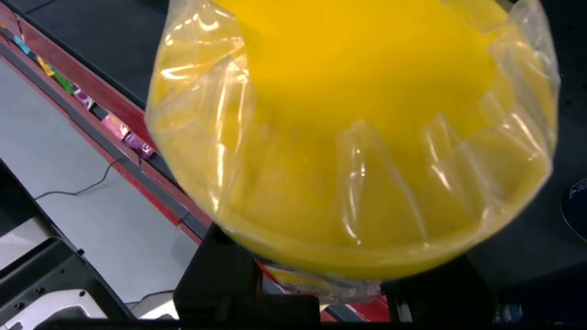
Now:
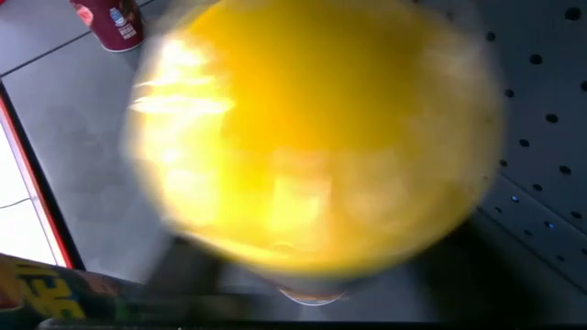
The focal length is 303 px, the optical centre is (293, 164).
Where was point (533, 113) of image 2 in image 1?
out of view
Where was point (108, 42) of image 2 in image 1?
out of view
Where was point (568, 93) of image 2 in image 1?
out of view
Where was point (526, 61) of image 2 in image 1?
out of view
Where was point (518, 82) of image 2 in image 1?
out of view
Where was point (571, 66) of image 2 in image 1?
out of view
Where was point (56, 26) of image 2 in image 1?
out of view
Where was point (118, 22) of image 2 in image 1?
out of view
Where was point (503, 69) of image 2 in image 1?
out of view
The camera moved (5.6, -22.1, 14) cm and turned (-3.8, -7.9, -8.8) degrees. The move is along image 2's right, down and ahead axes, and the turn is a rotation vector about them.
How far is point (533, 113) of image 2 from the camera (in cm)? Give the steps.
Same point in image 1: out of view, so can't triangulate
Estimated depth: about 16.7 cm
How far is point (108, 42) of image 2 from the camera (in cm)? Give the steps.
Same point in image 1: out of view, so can't triangulate
Estimated depth: about 37.1 cm
